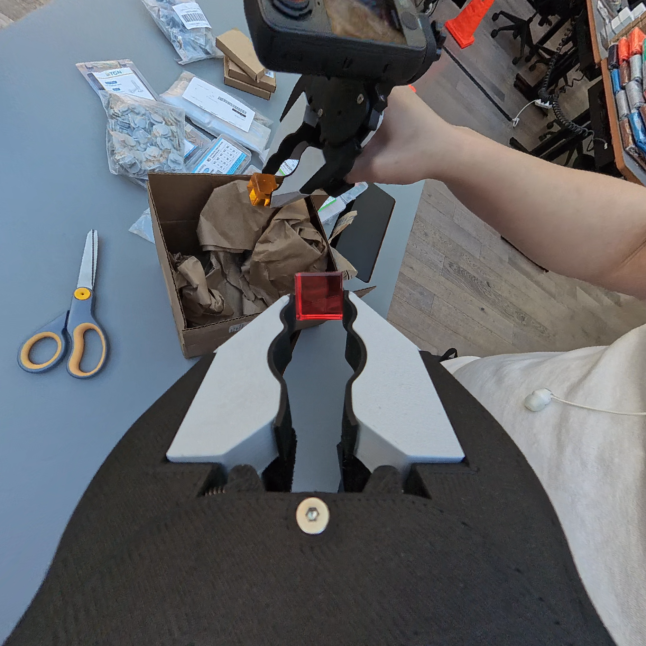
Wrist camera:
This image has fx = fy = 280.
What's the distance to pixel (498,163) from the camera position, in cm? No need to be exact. about 26 cm
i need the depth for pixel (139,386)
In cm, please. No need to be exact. about 37 cm
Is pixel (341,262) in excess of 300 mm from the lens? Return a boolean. true
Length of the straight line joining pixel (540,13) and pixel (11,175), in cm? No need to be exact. about 495 cm
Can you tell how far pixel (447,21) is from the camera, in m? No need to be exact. about 2.78 m
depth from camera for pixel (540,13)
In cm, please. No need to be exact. about 301 cm
